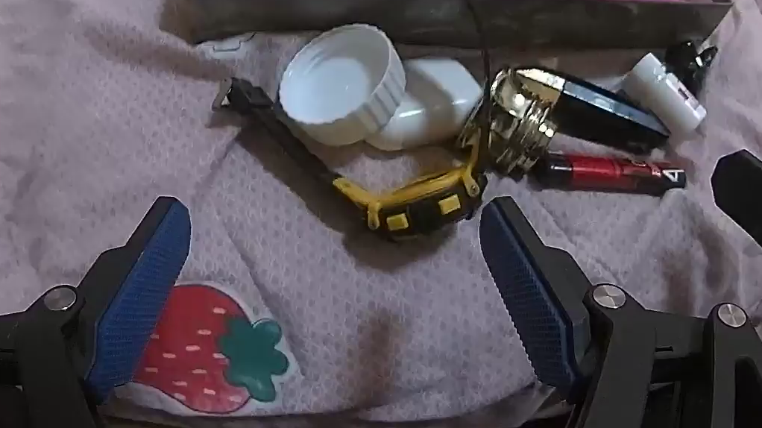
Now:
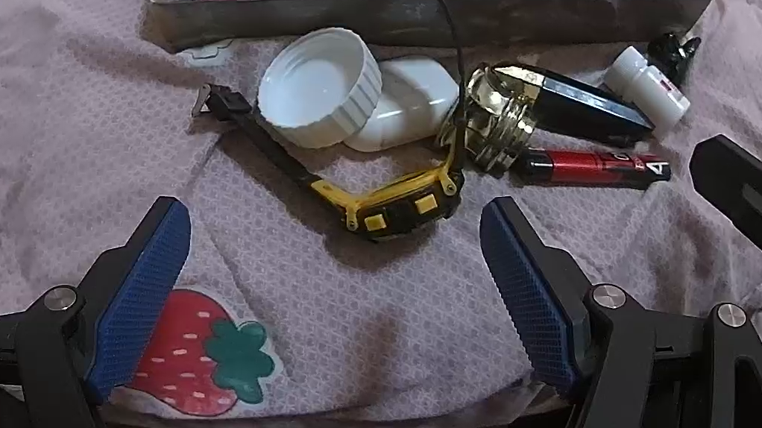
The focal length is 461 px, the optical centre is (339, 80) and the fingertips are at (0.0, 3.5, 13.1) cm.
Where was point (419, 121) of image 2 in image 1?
[441, 121]
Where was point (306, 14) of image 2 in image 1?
[328, 10]
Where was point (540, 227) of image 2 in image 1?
[554, 230]
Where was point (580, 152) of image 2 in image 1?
[598, 157]
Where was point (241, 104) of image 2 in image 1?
[262, 99]
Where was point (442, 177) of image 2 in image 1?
[466, 178]
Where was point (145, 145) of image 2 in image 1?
[162, 137]
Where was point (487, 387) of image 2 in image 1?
[500, 389]
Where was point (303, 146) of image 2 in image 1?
[324, 143]
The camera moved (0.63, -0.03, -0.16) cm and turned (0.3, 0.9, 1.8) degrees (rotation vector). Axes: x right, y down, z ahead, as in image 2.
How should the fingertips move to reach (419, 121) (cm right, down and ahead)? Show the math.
Match in image 1: (441, 121)
Lens distortion: small
Corrected for the turn = (441, 121) rotated by (-0.3, -0.9, -1.8) degrees = (435, 120)
Disparity in x = 435 - 419 = 16 px
Pixels from centre = 435 - 339 = 96 px
Depth = (focal length × move right - pixels from centre × move ahead) / disparity = (461 × 0.63 - 96 × (-0.16)) / 16 = (290.43 - (-15.36)) / 16 = 305.79 / 16 = 19.1 cm
Right of the camera = (x - centre x) × depth / focal length = (419 - 339) × 19.1 / 461 = 3.3 cm
Down from the camera = (y - centre y) × depth / focal length = (121 - 80) × 19.1 / 461 = 1.7 cm
From the fingertips = (right, down, depth) - fingertips = (3.3, 1.7, 19.1) - (0.0, 3.5, 13.1) = (3.3, -1.8, 6.0) cm
Between the fingers? no
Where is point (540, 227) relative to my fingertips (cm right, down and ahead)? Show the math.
Match in image 1: (554, 230)
Lens distortion: too large to triangulate
Depth ≈ 16.5 cm
Right of the camera ≈ 8.0 cm
Down from the camera ≈ 5.9 cm
From the fingertips = (right, down, depth) - fingertips = (8.0, 5.9, 16.5) - (0.0, 3.5, 13.1) = (8.0, 2.4, 3.4) cm
Between the fingers? no
